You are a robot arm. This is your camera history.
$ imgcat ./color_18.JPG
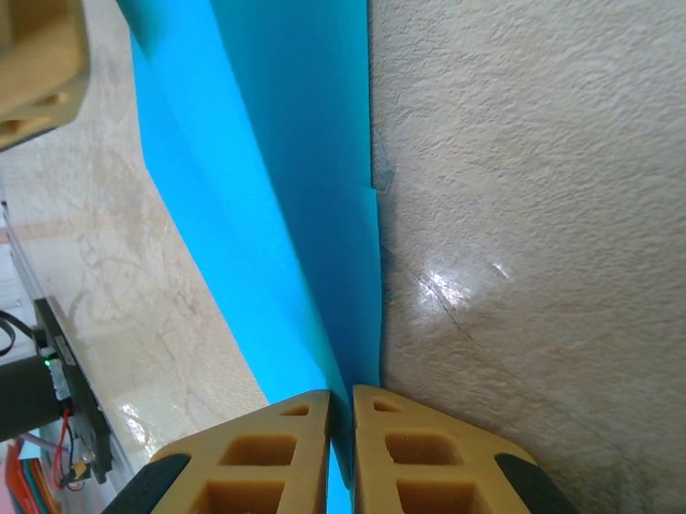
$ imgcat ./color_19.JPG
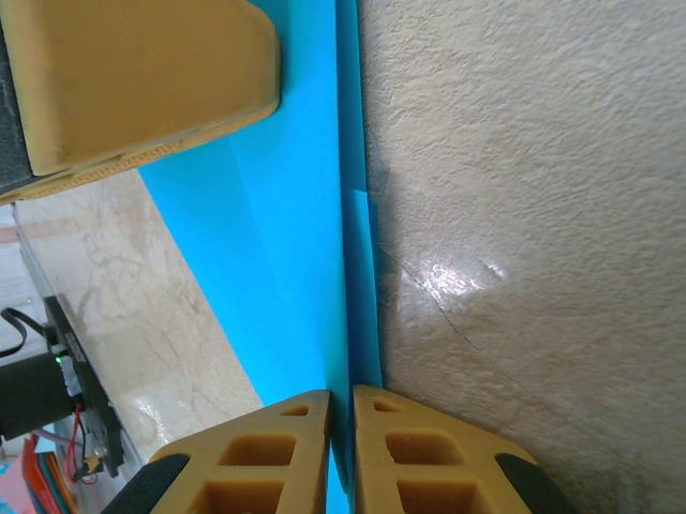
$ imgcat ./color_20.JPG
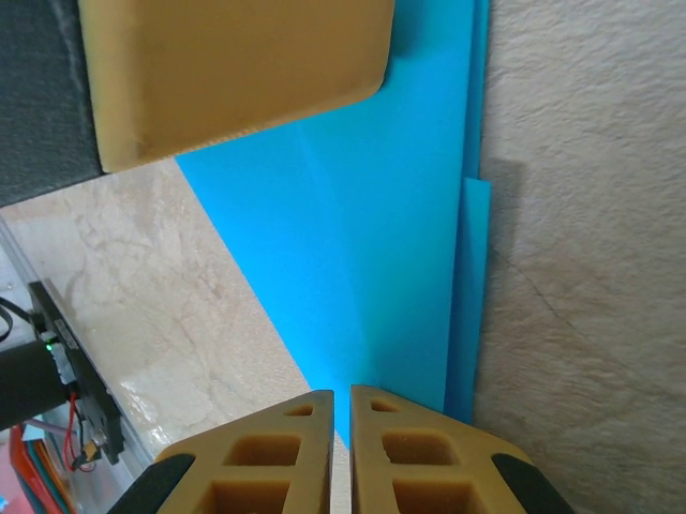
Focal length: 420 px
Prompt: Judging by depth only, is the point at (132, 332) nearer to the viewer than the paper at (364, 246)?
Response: Nope.

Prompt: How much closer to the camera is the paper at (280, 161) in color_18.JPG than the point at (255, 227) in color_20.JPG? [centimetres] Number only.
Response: 2.6

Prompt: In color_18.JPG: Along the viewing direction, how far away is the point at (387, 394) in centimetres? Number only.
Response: 8.6

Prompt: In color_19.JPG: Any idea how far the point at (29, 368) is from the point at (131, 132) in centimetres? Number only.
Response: 40.0

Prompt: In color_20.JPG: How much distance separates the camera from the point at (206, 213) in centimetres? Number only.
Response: 12.7

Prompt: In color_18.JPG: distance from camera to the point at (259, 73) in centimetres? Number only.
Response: 8.2

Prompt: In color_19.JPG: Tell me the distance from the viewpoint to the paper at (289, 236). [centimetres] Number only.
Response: 9.4

